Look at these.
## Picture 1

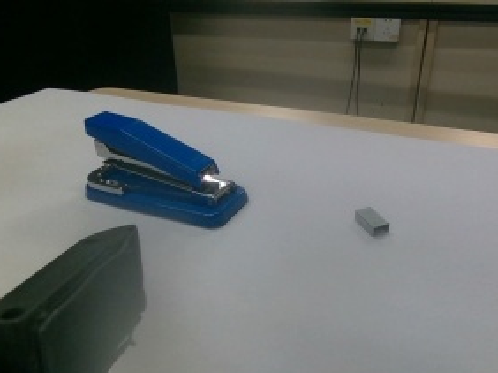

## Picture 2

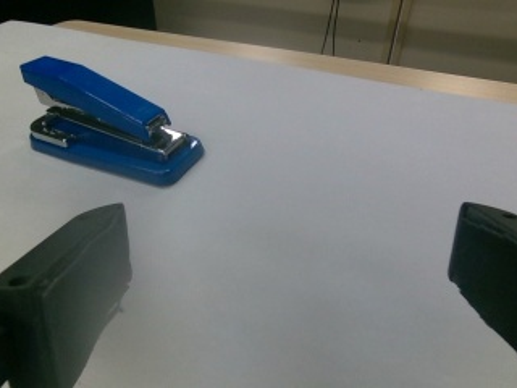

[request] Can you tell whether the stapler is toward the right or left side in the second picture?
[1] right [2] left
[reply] [2]
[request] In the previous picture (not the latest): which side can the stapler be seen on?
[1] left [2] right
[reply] [1]
